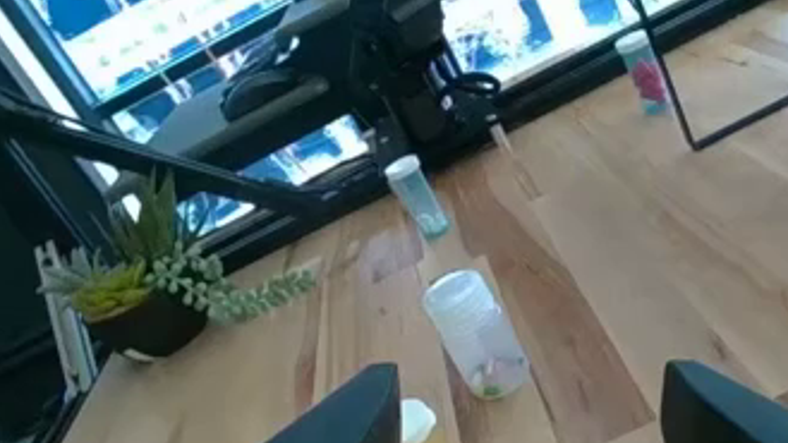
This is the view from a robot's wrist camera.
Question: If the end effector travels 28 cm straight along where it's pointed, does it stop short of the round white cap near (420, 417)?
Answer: No.

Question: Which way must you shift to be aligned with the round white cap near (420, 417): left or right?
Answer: left

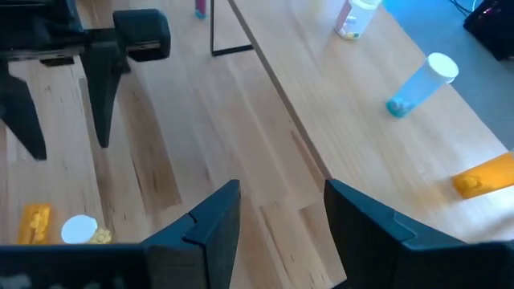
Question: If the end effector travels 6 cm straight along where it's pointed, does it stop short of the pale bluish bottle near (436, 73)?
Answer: Yes.

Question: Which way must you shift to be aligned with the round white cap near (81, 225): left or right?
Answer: left

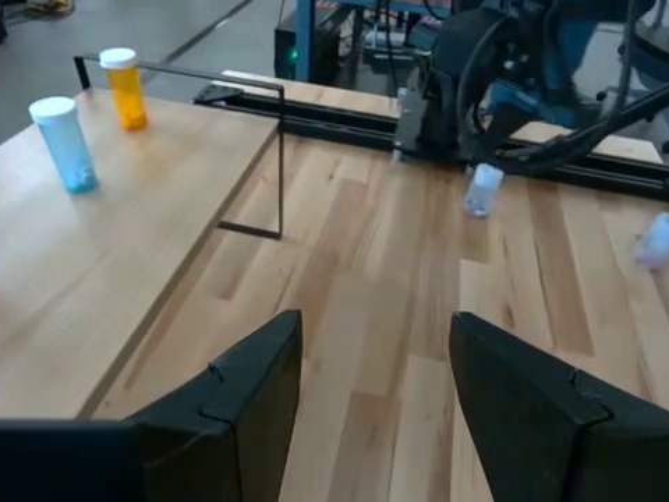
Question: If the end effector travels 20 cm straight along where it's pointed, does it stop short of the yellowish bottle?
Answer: Yes.

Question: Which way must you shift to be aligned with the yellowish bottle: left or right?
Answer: left

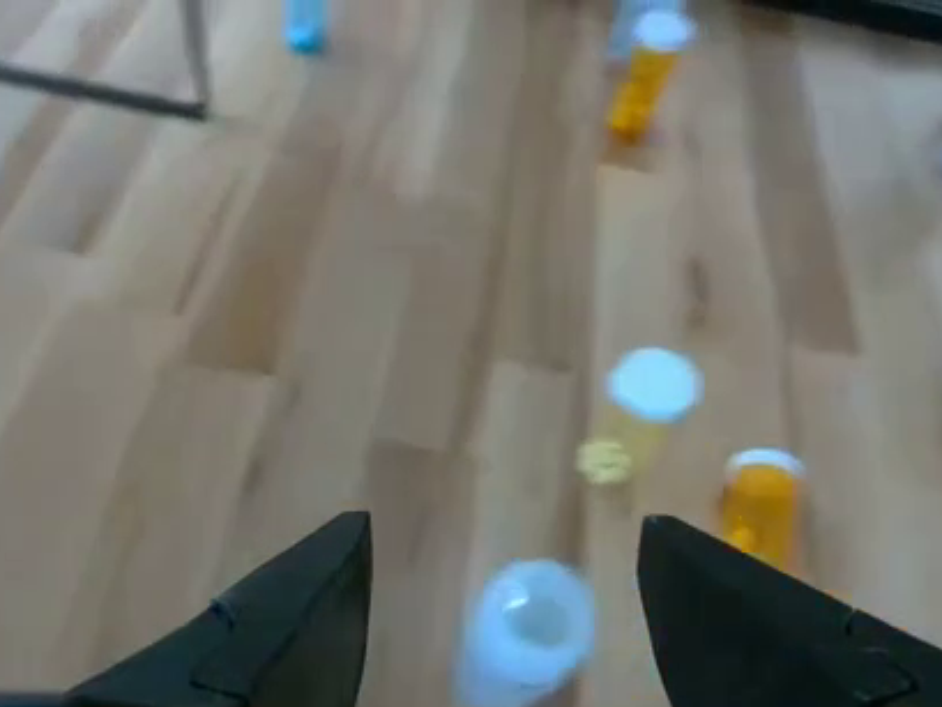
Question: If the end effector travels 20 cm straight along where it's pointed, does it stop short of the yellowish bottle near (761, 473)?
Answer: No.

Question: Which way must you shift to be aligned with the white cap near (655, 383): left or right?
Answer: right

